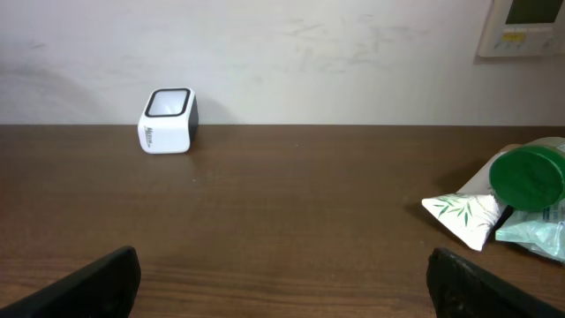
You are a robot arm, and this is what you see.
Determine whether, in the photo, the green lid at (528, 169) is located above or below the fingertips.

above

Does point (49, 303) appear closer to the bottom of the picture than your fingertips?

yes

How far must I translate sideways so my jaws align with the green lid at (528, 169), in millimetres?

264 mm to the right

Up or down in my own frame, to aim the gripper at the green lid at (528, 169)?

down

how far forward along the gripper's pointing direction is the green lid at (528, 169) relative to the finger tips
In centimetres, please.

20.1 cm

